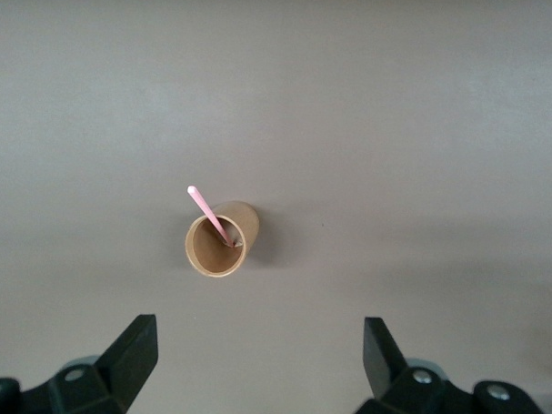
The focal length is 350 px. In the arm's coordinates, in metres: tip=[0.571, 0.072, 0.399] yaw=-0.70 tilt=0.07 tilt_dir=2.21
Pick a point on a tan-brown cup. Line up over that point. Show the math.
Tan-brown cup: at (216, 259)
Going straight down, the gripper lands at: (294, 208)
Error right in the picture ≈ -0.113 m
Error up in the picture ≈ -0.068 m
Picture right, in the arm's axes = (cos(yaw), sin(yaw)) = (cos(-0.70), sin(-0.70)) = (0.765, -0.644)
Picture up, in the arm's axes = (-sin(yaw), cos(yaw)) = (0.644, 0.765)
Move = error right * picture right + error up * picture up = -0.113 * (0.765, -0.644) + (-0.068) * (0.644, 0.765) = (-0.130, 0.021) m
Target = tip + move = (0.571, 0.072) + (-0.130, 0.021) = (0.441, 0.093) m
Length of the move = sqrt((-0.130)^2 + 0.021^2) = 0.132 m
Already lined up (within 0.02 m)? 0.132 >= 0.02, so no
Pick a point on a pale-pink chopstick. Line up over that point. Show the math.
Pale-pink chopstick: at (192, 190)
Going straight down, the gripper lands at: (294, 208)
Error right in the picture ≈ -0.102 m
Error up in the picture ≈ 0.046 m
Picture right, in the arm's axes = (cos(yaw), sin(yaw)) = (cos(-0.70), sin(-0.70)) = (0.765, -0.644)
Picture up, in the arm's axes = (-sin(yaw), cos(yaw)) = (0.644, 0.765)
Move = error right * picture right + error up * picture up = -0.102 * (0.765, -0.644) + 0.046 * (0.644, 0.765) = (-0.048, 0.101) m
Target = tip + move = (0.571, 0.072) + (-0.048, 0.101) = (0.523, 0.173) m
Length of the move = sqrt((-0.048)^2 + 0.101^2) = 0.112 m
Already lined up (within 0.02 m)? 0.112 >= 0.02, so no
